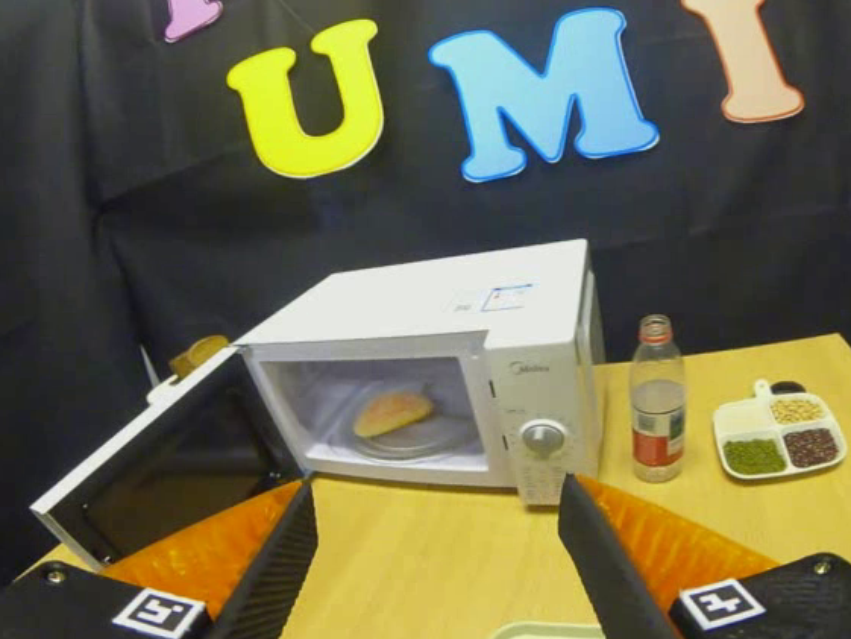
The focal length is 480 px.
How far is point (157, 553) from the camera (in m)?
0.087
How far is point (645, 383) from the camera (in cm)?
43.1
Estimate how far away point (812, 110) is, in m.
0.534
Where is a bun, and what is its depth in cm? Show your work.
Location: (395, 412)
Edges: (354, 424), (428, 399)
Apparent size = √((428 − 354)² + (424 − 399)²) = 78 px
True size ≈ 11.2 cm
Distance = focal length × true size ÷ apparent size = 480 × 11.2 ÷ 78 = 68.9 cm
